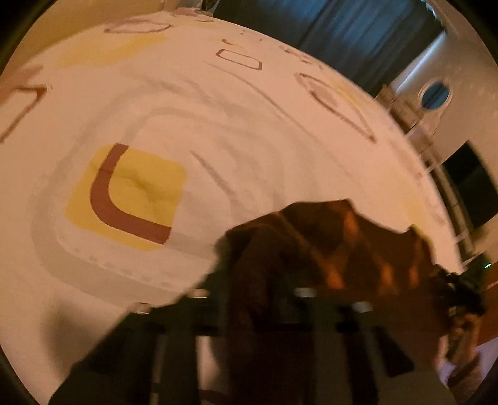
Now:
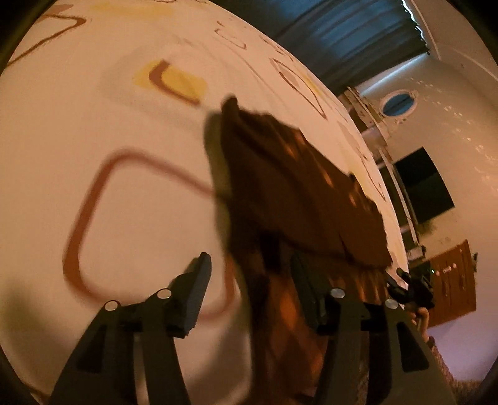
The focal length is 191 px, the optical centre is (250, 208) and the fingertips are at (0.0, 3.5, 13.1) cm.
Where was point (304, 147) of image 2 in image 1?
[358, 239]
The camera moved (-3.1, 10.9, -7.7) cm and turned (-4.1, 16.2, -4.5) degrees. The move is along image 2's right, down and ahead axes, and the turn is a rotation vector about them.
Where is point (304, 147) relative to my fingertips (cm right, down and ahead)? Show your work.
Match in image 1: (358, 239)
Lens distortion: too large to triangulate
Depth by eye ≈ 26.9 cm
Right of the camera ≈ 8.2 cm
Down from the camera ≈ -9.1 cm
From the fingertips = (right, down, depth) - fingertips = (8.2, -9.1, 26.9) - (0.0, 3.5, 13.1) = (8.2, -12.6, 13.8) cm
If I closed now, would that point be between the fingertips? no
